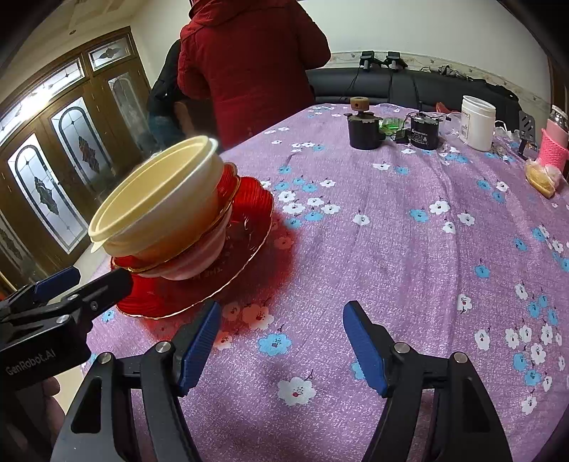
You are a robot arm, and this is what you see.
What's nearer the camera in this picture, the black pot at x=362, y=128 or pixel x=243, y=302? pixel x=243, y=302
Taking depth into account, what's the distance between pixel x=360, y=334 and the black pot at x=362, y=128? about 346 millimetres
How long would a straight line from pixel x=433, y=255 to pixel x=263, y=423 be? about 203 millimetres
distance camera pixel x=263, y=423 about 112 millimetres
Please determine how far apart pixel x=243, y=302 and pixel x=406, y=78 are. about 1530 millimetres
